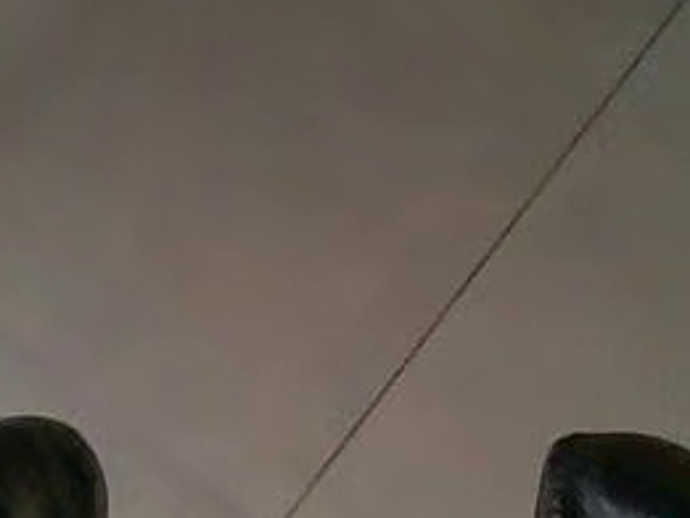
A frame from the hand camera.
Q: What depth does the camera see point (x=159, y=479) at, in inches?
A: 25 inches
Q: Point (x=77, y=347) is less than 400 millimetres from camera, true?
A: no
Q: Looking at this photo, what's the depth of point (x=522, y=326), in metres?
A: 0.67 metres
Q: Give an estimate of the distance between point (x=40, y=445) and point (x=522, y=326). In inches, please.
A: 23 inches
